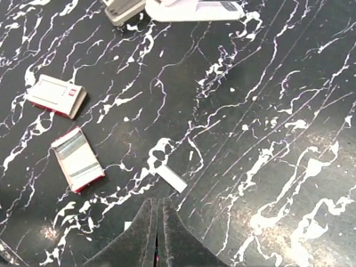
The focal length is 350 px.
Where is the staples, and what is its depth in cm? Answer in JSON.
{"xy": [172, 180], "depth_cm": 37.3}
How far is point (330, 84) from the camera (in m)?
0.368
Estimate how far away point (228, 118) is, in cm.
38.2
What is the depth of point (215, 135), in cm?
37.9
